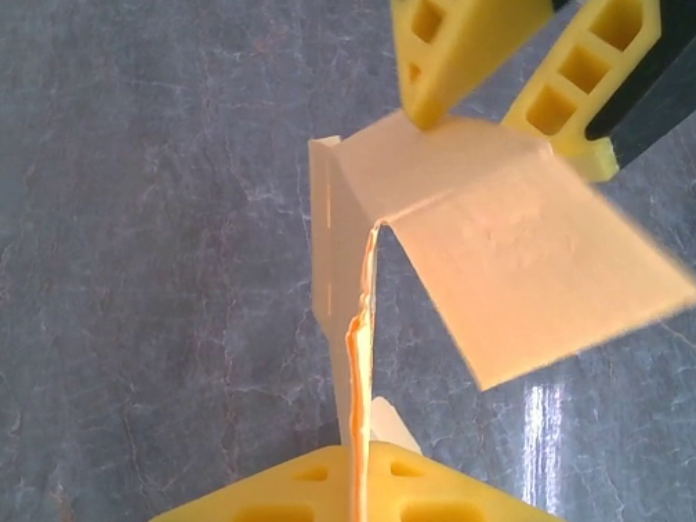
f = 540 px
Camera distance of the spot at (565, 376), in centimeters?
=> 39.4 centimeters.
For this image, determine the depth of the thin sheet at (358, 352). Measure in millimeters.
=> 86 millimeters.
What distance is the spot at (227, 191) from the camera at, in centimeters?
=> 41.8 centimeters.
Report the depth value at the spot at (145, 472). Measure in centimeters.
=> 32.8 centimeters.
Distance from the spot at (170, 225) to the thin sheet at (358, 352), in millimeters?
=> 342 millimeters.
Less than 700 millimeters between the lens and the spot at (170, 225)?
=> Yes.
